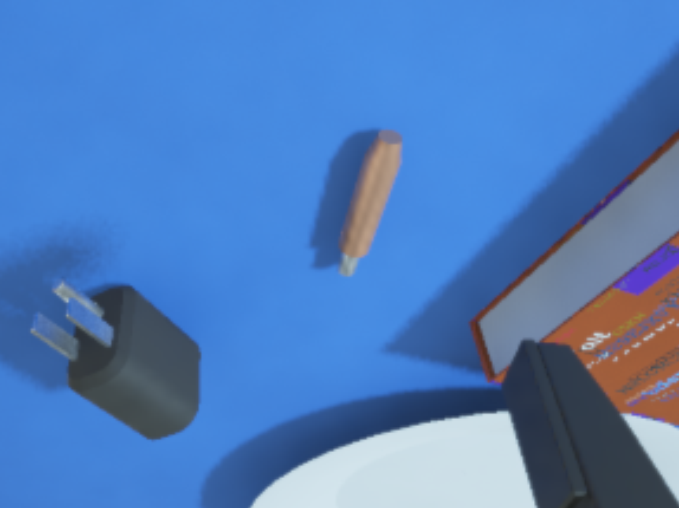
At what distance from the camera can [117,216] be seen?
0.579 ft

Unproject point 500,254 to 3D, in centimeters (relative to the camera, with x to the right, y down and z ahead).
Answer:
(4.8, 0.0, 20.8)

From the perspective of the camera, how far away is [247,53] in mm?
147

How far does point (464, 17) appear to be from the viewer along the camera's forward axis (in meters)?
0.149

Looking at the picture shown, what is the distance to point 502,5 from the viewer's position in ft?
0.487

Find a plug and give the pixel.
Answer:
(370, 199)

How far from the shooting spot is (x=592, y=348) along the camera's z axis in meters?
0.206

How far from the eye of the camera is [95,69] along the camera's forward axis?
0.472 feet

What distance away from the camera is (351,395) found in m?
0.261

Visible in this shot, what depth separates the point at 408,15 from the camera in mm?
147

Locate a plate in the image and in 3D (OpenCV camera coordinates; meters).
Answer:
(436, 504), at (0.049, 0.132, 0.343)
